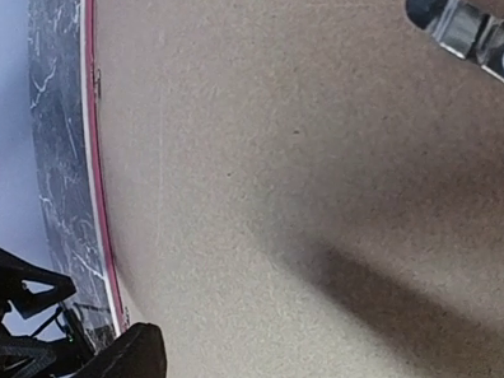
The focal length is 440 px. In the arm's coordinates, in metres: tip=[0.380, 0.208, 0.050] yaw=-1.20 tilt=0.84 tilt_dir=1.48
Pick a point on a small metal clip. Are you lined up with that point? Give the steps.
Small metal clip: at (461, 29)
Spot straight below the gripper: (363, 325)
Offset right in the image ≈ 0.024 m
Offset up in the image ≈ 0.071 m
Image right, in the arm's axes = (cos(yaw), sin(yaw)) = (cos(-1.20), sin(-1.20)) = (0.362, -0.932)
Image up, in the arm's axes = (-sin(yaw), cos(yaw)) = (0.932, 0.362)
Move = offset right × image right + offset up × image up = 0.024 × (0.362, -0.932) + 0.071 × (0.932, 0.362) = (0.075, 0.003) m
New position = tip + move = (0.380, 0.208) + (0.075, 0.003) = (0.455, 0.211) m
Distance to move = √(0.075² + 0.003²) = 0.075 m
Lined up (within 0.02 m)? 0.075 ≥ 0.02, so no
